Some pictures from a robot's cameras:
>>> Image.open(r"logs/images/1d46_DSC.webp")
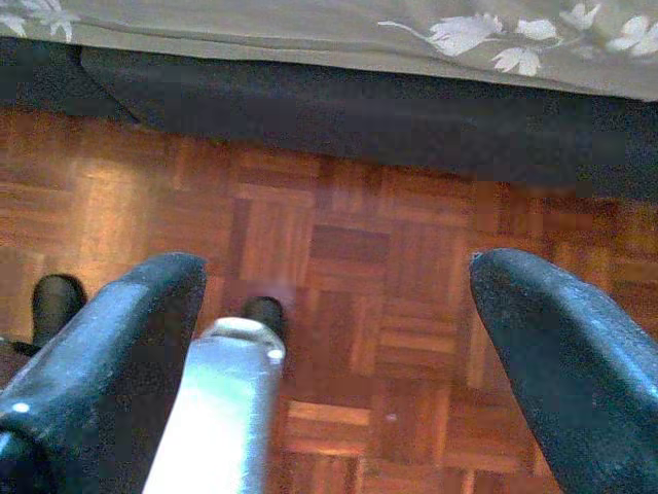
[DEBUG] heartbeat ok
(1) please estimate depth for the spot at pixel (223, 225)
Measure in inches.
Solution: 26.8 inches
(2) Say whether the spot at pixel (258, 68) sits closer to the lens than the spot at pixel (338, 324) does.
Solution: yes
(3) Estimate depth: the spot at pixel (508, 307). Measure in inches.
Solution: 3.4 inches
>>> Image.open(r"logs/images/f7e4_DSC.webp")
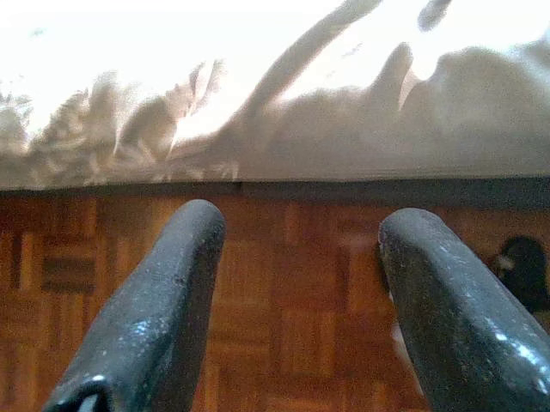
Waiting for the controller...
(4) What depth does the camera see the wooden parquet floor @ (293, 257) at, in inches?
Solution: 29.0 inches
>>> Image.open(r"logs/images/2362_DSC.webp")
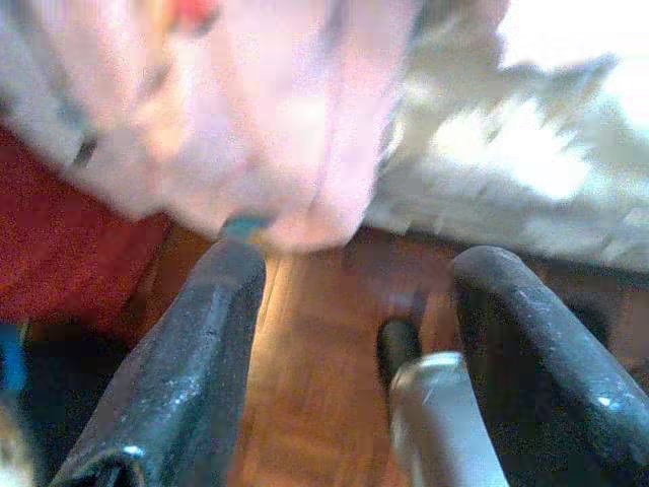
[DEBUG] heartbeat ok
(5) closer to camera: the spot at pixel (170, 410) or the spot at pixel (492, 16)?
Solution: the spot at pixel (170, 410)
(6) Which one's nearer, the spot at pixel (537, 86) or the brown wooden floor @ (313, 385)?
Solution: the spot at pixel (537, 86)
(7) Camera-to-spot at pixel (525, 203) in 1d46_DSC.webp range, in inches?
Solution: 28.1 inches
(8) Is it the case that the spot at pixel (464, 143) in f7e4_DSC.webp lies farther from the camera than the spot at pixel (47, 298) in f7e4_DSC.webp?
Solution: no
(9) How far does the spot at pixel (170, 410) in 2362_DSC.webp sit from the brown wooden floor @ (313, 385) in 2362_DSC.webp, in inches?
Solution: 26.3 inches
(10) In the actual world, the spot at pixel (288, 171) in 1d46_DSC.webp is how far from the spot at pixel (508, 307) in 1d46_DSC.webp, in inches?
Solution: 24.7 inches
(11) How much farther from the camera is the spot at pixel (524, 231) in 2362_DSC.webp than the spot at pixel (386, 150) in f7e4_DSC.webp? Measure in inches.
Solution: 3.4 inches
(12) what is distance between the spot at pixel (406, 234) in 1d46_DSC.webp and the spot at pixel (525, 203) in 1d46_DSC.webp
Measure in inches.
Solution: 8.6 inches
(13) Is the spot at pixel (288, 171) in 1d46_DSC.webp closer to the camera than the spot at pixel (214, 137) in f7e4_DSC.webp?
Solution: no
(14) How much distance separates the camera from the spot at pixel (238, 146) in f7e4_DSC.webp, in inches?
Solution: 11.8 inches
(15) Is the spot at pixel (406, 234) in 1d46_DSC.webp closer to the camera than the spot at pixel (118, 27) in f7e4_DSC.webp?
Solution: no
